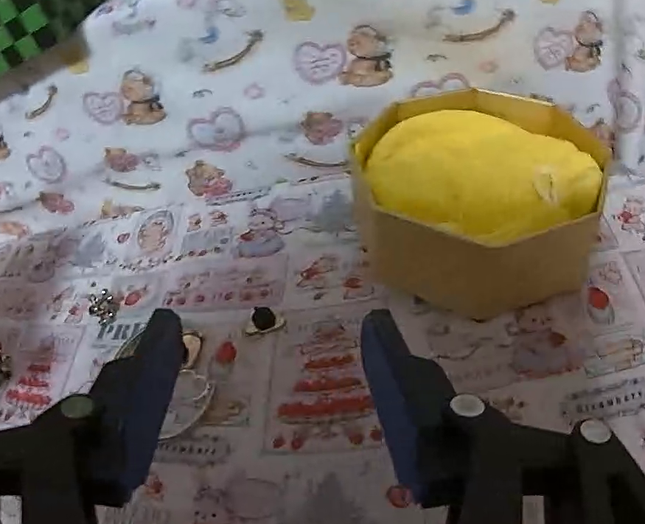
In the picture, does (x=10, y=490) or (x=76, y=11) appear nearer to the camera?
(x=10, y=490)

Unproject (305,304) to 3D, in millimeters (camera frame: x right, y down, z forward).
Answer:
(-8, 20, 215)

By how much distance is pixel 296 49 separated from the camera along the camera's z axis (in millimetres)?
215

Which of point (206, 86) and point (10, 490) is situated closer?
point (10, 490)

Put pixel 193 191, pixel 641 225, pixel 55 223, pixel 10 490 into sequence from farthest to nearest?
pixel 55 223 > pixel 193 191 > pixel 641 225 > pixel 10 490

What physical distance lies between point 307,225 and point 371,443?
132 millimetres

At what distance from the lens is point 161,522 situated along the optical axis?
15.3cm

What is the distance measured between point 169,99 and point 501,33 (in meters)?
0.186

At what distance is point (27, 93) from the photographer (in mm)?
223

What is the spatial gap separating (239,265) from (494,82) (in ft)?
0.568

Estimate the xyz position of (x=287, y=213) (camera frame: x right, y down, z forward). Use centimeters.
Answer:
(-2.1, -2.8, 26.2)

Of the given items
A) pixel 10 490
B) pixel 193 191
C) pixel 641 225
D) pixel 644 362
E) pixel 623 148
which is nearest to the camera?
pixel 10 490

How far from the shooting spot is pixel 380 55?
0.710 ft

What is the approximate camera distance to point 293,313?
0.214 metres

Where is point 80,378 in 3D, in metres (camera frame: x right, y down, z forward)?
(-0.128, 0.067, 0.215)

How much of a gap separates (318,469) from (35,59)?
26.2 cm

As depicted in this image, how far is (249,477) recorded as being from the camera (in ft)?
0.530

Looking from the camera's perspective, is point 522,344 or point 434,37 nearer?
point 522,344

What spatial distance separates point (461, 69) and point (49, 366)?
287mm

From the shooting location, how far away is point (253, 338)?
0.208 m

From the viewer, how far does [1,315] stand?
10.28 inches

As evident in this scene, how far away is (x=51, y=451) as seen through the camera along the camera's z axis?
6.4cm

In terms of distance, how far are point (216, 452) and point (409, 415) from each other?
4.71 inches
